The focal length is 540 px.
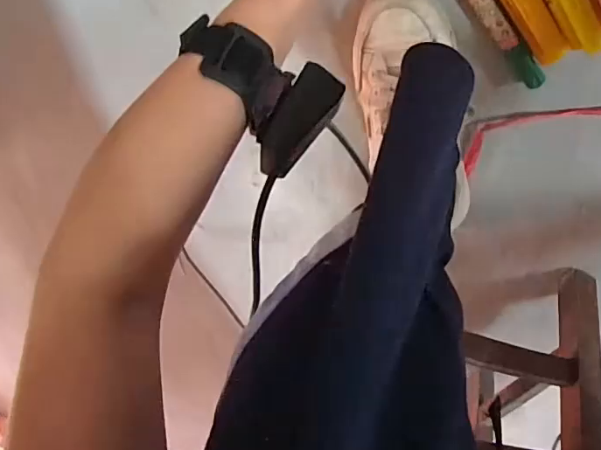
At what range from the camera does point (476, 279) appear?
62.7cm

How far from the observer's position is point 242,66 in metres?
0.28

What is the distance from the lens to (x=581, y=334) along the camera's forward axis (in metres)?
0.52

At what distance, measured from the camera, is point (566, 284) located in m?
0.57

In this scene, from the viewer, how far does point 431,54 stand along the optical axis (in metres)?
0.30

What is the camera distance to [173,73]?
0.919ft

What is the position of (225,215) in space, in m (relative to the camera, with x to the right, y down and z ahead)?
(-0.086, -0.009, 0.609)

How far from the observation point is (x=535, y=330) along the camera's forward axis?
0.61 meters

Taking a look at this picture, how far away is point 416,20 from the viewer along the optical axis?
0.39m

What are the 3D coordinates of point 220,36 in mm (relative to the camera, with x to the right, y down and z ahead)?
(-48, -99, 282)

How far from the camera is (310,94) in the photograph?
315 millimetres
